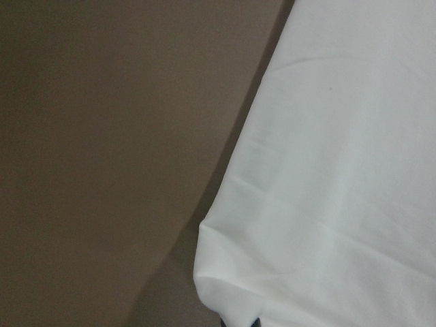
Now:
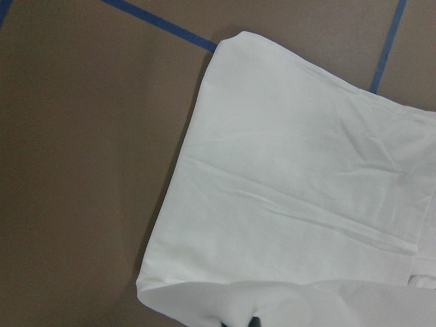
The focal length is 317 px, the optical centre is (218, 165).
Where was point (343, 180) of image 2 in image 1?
out of view
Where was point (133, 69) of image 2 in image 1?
out of view
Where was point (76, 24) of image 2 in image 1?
out of view
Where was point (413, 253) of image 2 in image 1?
out of view
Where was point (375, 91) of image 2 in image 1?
out of view
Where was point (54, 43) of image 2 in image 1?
out of view
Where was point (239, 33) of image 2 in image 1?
out of view
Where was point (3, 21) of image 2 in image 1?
out of view
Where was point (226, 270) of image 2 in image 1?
[318, 219]
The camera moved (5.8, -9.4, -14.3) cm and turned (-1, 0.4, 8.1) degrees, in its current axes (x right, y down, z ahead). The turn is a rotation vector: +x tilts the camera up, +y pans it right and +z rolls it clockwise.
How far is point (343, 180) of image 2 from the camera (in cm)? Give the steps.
Same point in image 1: out of view, so can't triangulate
Depth ≈ 37.1 cm
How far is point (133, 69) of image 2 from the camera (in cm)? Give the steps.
Same point in image 1: out of view, so can't triangulate
Depth ≈ 33.0 cm
